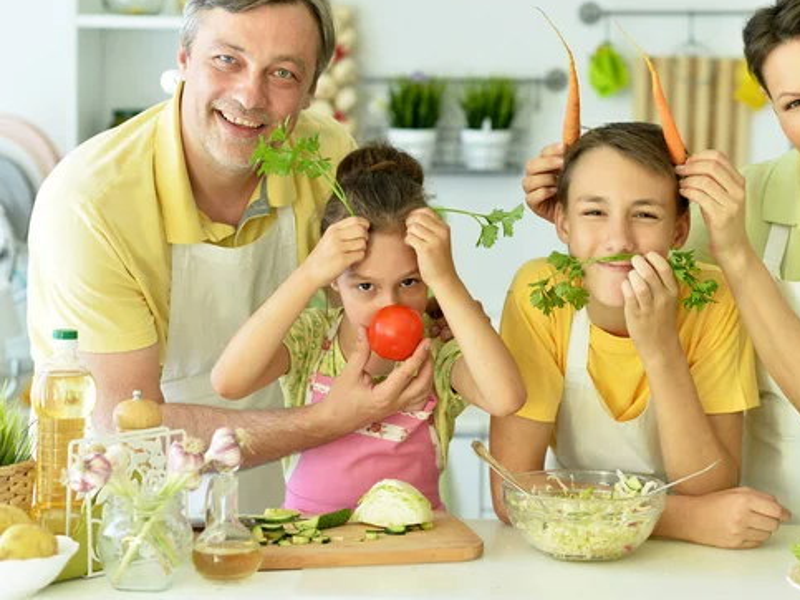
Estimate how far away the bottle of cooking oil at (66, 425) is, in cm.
179.8
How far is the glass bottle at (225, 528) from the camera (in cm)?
174.1
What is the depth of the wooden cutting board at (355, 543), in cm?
186.9
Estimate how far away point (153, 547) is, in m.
1.711
